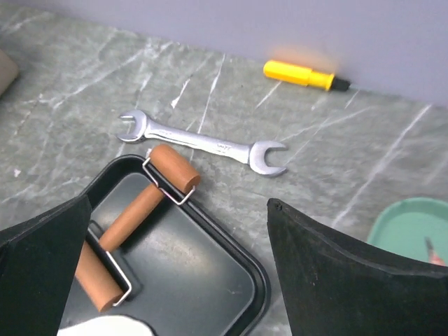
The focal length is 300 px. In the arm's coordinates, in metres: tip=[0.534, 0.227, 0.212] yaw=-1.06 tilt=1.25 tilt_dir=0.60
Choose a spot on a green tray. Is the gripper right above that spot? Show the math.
Green tray: pixel (424, 224)
Going straight down, the gripper lands at: (230, 245)
Error right in the image ≈ 0.183 m
Error up in the image ≈ 0.016 m
Image right, in the arm's axes = (cos(yaw), sin(yaw)) = (cos(-1.06), sin(-1.06)) = (0.489, -0.872)
Image up, in the arm's axes = (-sin(yaw), cos(yaw)) = (0.872, 0.489)
Move = error right · image right + error up · image up = 0.183 · (0.489, -0.872) + 0.016 · (0.872, 0.489) = (0.103, -0.152) m
New position = tip + move = (0.534, 0.227) + (0.103, -0.152) = (0.637, 0.075) m
Distance to move = √(0.103² + (-0.152)²) = 0.184 m
Lined up (within 0.02 m)? 0.184 ≥ 0.02, so no
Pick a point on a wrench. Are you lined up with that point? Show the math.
Wrench: pixel (200, 143)
Going straight down, the gripper lands at: (230, 245)
Error right in the image ≈ -0.033 m
Error up in the image ≈ 0.125 m
Image right, in the arm's axes = (cos(yaw), sin(yaw)) = (cos(-1.06), sin(-1.06)) = (0.489, -0.872)
Image up, in the arm's axes = (-sin(yaw), cos(yaw)) = (0.872, 0.489)
Move = error right · image right + error up · image up = -0.033 · (0.489, -0.872) + 0.125 · (0.872, 0.489) = (0.093, 0.090) m
New position = tip + move = (0.534, 0.227) + (0.093, 0.090) = (0.627, 0.317) m
Distance to move = √(0.093² + 0.090²) = 0.129 m
Lined up (within 0.02 m)? 0.129 ≥ 0.02, so no
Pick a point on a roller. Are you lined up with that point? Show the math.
Roller: pixel (145, 203)
Going straight down, the gripper lands at: (230, 245)
Error right in the image ≈ -0.090 m
Error up in the image ≈ 0.047 m
Image right, in the arm's axes = (cos(yaw), sin(yaw)) = (cos(-1.06), sin(-1.06)) = (0.489, -0.872)
Image up, in the arm's axes = (-sin(yaw), cos(yaw)) = (0.872, 0.489)
Move = error right · image right + error up · image up = -0.090 · (0.489, -0.872) + 0.047 · (0.872, 0.489) = (-0.003, 0.101) m
New position = tip + move = (0.534, 0.227) + (-0.003, 0.101) = (0.531, 0.328) m
Distance to move = √((-0.003)² + 0.101²) = 0.101 m
Lined up (within 0.02 m)? 0.101 ≥ 0.02, so no
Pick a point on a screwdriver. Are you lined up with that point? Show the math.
Screwdriver: pixel (298, 73)
Going straight down, the gripper lands at: (230, 245)
Error right in the image ≈ 0.090 m
Error up in the image ≈ 0.196 m
Image right, in the arm's axes = (cos(yaw), sin(yaw)) = (cos(-1.06), sin(-1.06)) = (0.489, -0.872)
Image up, in the arm's axes = (-sin(yaw), cos(yaw)) = (0.872, 0.489)
Move = error right · image right + error up · image up = 0.090 · (0.489, -0.872) + 0.196 · (0.872, 0.489) = (0.215, 0.017) m
New position = tip + move = (0.534, 0.227) + (0.215, 0.017) = (0.749, 0.244) m
Distance to move = √(0.215² + 0.017²) = 0.216 m
Lined up (within 0.02 m)? 0.216 ≥ 0.02, so no
